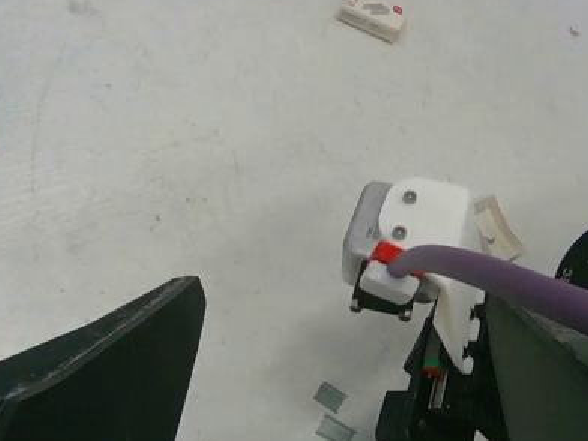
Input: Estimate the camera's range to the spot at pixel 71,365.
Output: 9 centimetres
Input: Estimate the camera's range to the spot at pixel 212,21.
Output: 47 centimetres
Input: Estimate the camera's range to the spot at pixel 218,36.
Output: 47 centimetres
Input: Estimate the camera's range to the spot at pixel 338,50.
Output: 49 centimetres
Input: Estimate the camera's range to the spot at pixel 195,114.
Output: 44 centimetres
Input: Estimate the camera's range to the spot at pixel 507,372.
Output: 12 centimetres
